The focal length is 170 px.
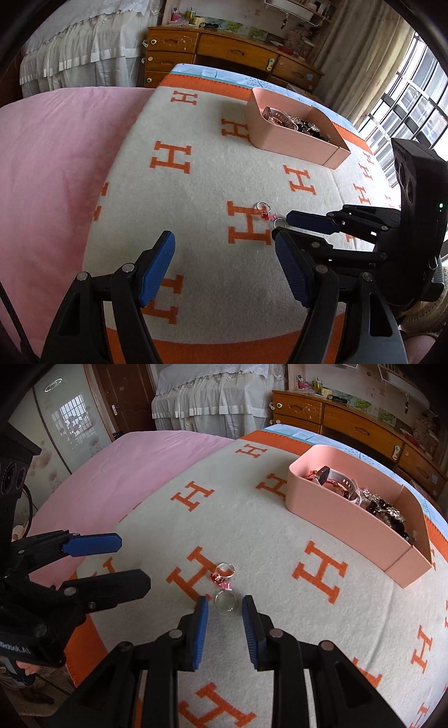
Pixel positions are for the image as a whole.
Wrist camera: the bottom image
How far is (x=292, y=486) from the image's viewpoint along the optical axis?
147 mm

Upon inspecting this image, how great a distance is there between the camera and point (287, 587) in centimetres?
13.0

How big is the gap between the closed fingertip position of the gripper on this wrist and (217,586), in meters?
0.02

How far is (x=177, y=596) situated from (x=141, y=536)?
0.09 meters

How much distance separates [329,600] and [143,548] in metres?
0.19

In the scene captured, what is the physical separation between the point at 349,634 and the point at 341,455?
0.738 feet

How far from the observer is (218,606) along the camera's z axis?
13.0 centimetres

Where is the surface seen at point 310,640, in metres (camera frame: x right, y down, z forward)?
(0.064, 0.063, 0.106)

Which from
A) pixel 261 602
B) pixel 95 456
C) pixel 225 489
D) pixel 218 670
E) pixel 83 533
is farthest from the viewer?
pixel 95 456

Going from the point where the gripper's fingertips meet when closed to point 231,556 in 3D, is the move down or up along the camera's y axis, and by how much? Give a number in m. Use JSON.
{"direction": "up", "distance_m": 0.037}

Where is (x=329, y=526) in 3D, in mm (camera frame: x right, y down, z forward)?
(103, -30, 146)

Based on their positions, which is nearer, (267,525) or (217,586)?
(217,586)

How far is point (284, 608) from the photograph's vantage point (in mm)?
122

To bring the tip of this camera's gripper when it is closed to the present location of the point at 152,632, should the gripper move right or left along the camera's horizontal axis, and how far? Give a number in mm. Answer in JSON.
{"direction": "left", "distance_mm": 62}

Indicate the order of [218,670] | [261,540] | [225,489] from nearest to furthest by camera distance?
[218,670]
[261,540]
[225,489]

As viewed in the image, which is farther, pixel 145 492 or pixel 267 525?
pixel 145 492

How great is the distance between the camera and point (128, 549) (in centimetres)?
17.6

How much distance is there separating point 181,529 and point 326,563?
0.15 meters

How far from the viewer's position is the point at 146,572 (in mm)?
156

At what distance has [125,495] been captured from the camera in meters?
0.47

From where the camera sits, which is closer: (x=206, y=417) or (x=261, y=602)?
(x=261, y=602)

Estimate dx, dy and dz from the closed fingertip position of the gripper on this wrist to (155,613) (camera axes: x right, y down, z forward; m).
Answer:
(-0.061, 0.012, 0.004)

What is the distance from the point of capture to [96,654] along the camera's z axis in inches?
4.53

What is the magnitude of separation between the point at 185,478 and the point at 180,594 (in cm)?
17.8

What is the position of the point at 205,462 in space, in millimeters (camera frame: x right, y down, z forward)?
(-32, -157, 252)

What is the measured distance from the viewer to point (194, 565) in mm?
152

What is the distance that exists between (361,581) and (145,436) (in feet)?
4.30
